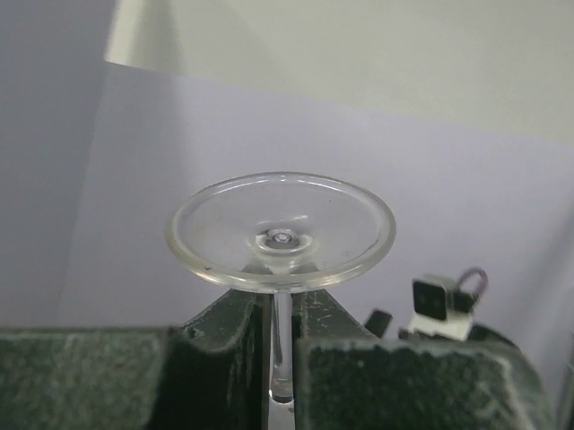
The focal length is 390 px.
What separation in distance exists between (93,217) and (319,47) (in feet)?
1.990

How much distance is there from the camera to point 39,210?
29.10 inches

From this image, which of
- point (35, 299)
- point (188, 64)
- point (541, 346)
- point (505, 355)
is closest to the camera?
point (505, 355)

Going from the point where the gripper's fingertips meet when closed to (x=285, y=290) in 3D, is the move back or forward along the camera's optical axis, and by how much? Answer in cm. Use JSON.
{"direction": "back", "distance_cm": 5.1}

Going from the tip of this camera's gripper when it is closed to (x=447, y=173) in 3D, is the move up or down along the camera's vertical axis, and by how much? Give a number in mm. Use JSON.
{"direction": "up", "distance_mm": 96}

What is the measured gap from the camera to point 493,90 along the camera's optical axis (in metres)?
0.797

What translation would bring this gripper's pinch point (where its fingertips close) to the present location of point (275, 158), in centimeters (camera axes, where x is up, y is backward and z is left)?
(13.0, -61.5, 2.1)

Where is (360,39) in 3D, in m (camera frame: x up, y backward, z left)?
(0.379, -0.830, -0.159)

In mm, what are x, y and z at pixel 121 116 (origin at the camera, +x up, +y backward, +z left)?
(207, -820, 344)

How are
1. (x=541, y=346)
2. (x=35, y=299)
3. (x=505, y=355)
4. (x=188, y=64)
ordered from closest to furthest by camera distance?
(x=505, y=355), (x=541, y=346), (x=35, y=299), (x=188, y=64)

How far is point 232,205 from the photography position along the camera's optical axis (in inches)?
5.17

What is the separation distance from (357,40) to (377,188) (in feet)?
1.129

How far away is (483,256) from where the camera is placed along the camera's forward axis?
68.9 cm

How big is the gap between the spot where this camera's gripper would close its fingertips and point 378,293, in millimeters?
612

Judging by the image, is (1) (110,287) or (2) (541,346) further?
(1) (110,287)

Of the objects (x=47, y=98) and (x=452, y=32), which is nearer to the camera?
(x=47, y=98)

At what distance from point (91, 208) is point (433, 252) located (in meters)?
0.701

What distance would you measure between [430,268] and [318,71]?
0.475m

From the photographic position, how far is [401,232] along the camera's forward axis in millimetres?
717

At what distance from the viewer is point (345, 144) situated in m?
0.740

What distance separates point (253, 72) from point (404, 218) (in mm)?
456

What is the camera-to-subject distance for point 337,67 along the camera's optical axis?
835 millimetres

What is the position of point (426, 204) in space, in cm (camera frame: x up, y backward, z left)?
(1.9, -71.0, -26.0)

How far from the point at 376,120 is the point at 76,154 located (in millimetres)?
598

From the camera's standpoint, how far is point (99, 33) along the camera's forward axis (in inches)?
30.02

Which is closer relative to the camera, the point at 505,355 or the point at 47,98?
the point at 505,355

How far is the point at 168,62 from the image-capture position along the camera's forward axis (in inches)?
34.39
